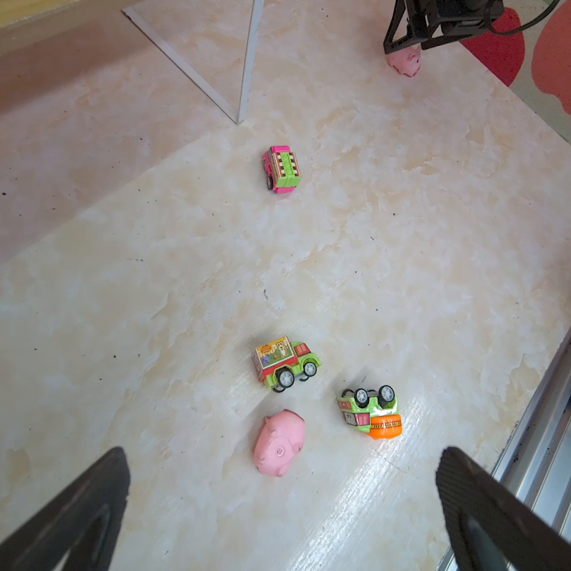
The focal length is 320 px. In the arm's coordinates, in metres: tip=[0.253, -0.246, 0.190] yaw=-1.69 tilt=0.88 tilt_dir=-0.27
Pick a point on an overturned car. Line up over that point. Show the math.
Overturned car: at (372, 410)
Where the gripper would land: (241, 438)
Offset right in the picture ≈ 0.104 m
Offset up in the picture ≈ 0.018 m
Picture right, in the arm's axes = (cos(yaw), sin(yaw)) = (cos(-1.69), sin(-1.69)) = (-0.119, -0.993)
Picture up, in the arm's axes = (-sin(yaw), cos(yaw)) = (0.993, -0.119)
Move = offset right · picture right + offset up · picture up = 0.104 · (-0.119, -0.993) + 0.018 · (0.993, -0.119) = (0.005, -0.105) m
Target = tip + move = (0.253, -0.246) + (0.005, -0.105) = (0.258, -0.351) m
Length of the move = √(0.005² + (-0.105)²) = 0.105 m
Lined up before moving (within 0.02 m)? 0.105 ≥ 0.02, so no
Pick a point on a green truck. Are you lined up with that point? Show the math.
Green truck: at (286, 363)
Where the gripper would land: (241, 438)
Offset right in the picture ≈ 0.032 m
Offset up in the picture ≈ 0.052 m
Picture right, in the arm's axes = (cos(yaw), sin(yaw)) = (cos(-1.69), sin(-1.69)) = (-0.119, -0.993)
Picture up, in the arm's axes = (-sin(yaw), cos(yaw)) = (0.993, -0.119)
Move = offset right · picture right + offset up · picture up = 0.032 · (-0.119, -0.993) + 0.052 · (0.993, -0.119) = (0.048, -0.038) m
Target = tip + move = (0.253, -0.246) + (0.048, -0.038) = (0.301, -0.284) m
Length of the move = √(0.048² + (-0.038)²) = 0.061 m
Lined up (within 0.02 m)? 0.061 ≥ 0.02, so no
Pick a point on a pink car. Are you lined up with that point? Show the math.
Pink car: at (281, 168)
Where the gripper would land: (241, 438)
Offset right in the picture ≈ 0.028 m
Offset up in the picture ≈ 0.229 m
Picture right, in the arm's axes = (cos(yaw), sin(yaw)) = (cos(-1.69), sin(-1.69)) = (-0.119, -0.993)
Picture up, in the arm's axes = (-sin(yaw), cos(yaw)) = (0.993, -0.119)
Move = offset right · picture right + offset up · picture up = 0.028 · (-0.119, -0.993) + 0.229 · (0.993, -0.119) = (0.224, -0.055) m
Target = tip + move = (0.253, -0.246) + (0.224, -0.055) = (0.477, -0.301) m
Length of the move = √(0.224² + (-0.055)²) = 0.231 m
Lined up (within 0.02 m)? 0.231 ≥ 0.02, so no
